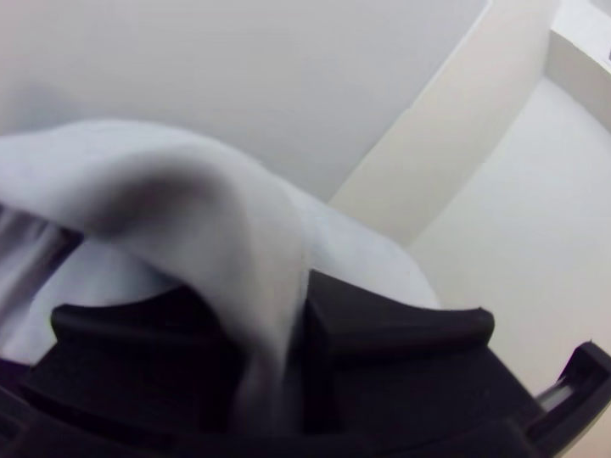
depth from camera for the surface at (267, 117)
=> 14.5 in.
I wonder if the surface at (413, 93) is further away from the camera than the surface at (450, 238). Write 1 for yes and 0 for no.
=> 0
Answer this for the image: the surface at (463, 159) closer to the camera than the surface at (124, 92)? Write 1 for yes and 0 for no.
=> 0
Can you tell how far the surface at (214, 136) is from the camera?
=> 13.5 in.
